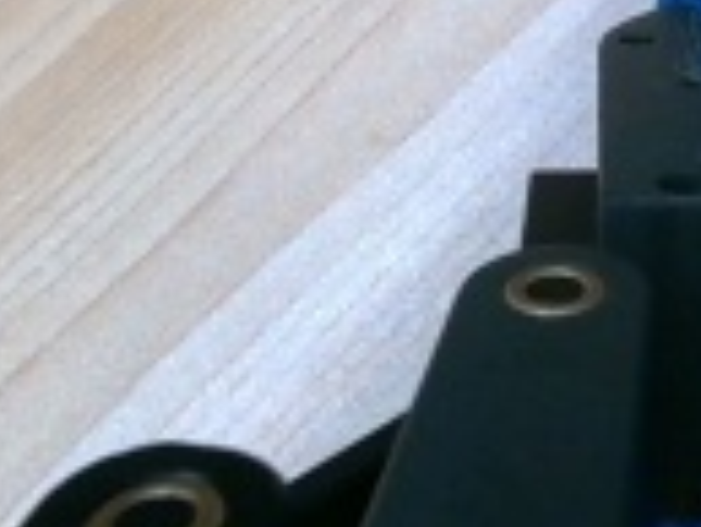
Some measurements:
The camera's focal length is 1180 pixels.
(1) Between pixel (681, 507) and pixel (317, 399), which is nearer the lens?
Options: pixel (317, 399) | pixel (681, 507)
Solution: pixel (681, 507)
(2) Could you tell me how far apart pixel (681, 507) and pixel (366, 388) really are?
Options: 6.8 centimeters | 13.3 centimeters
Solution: 6.8 centimeters
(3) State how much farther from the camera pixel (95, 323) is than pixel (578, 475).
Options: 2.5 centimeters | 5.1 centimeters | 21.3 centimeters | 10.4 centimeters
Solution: 10.4 centimeters
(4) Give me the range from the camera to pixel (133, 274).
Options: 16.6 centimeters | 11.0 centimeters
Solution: 16.6 centimeters
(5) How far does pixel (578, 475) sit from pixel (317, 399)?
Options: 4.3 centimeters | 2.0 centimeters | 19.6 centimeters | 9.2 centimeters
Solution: 9.2 centimeters
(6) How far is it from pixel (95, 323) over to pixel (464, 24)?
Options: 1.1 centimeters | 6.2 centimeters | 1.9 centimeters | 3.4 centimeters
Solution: 6.2 centimeters
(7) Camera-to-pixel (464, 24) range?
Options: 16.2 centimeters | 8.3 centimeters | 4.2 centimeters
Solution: 16.2 centimeters
